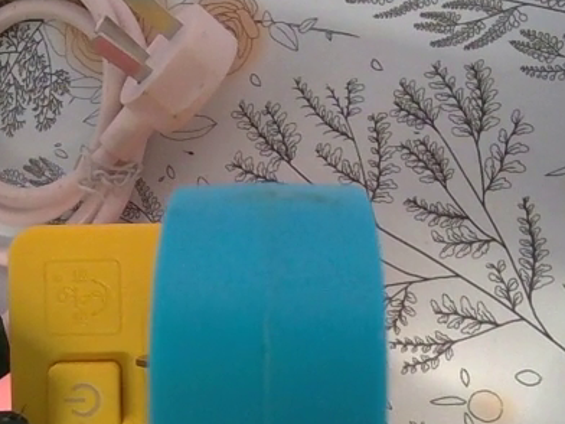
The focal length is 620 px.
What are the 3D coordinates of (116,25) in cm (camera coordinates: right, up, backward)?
(-4.9, 5.5, -18.2)

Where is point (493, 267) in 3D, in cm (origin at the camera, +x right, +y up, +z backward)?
(5.8, -1.6, -17.7)

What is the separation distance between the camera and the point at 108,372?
3.93 inches

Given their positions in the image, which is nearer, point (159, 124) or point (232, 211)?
point (232, 211)

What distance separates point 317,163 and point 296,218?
129mm

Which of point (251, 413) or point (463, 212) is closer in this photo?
point (251, 413)

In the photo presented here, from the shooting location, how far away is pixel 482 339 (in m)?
0.176

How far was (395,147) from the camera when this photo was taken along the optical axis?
7.31 inches

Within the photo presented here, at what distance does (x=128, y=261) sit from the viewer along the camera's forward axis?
0.338 feet

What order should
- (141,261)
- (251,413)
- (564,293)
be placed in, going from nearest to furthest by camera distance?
(251,413) < (141,261) < (564,293)

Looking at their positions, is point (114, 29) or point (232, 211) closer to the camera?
point (232, 211)

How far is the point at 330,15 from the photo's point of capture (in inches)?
7.62

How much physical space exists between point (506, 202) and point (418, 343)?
46 millimetres

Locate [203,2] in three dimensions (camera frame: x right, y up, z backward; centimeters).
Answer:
(-2.6, 6.7, -20.2)

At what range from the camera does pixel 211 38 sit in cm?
17.3

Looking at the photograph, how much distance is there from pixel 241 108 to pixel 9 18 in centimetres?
9.4

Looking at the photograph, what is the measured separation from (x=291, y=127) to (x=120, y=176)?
0.056m

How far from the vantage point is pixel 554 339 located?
0.562ft

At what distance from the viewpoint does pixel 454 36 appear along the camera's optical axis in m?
0.183

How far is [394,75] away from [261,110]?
4.1 centimetres

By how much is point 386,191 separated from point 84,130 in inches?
4.21

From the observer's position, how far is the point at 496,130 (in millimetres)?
179

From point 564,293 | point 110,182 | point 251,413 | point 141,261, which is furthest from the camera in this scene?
point 110,182
